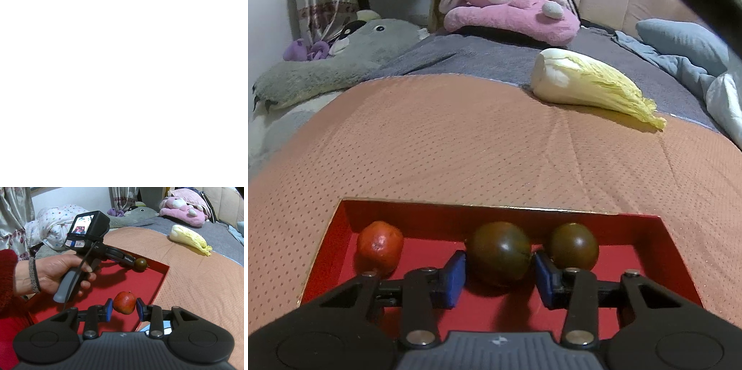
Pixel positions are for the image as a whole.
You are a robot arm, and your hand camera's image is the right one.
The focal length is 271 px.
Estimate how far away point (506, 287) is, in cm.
16.3
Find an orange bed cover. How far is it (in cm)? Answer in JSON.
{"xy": [465, 149], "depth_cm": 25.5}
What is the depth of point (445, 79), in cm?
36.6
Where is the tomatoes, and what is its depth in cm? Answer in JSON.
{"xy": [499, 253], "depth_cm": 14.3}
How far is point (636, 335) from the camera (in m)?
0.056
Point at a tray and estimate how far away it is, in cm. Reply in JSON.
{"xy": [677, 253], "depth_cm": 16.6}
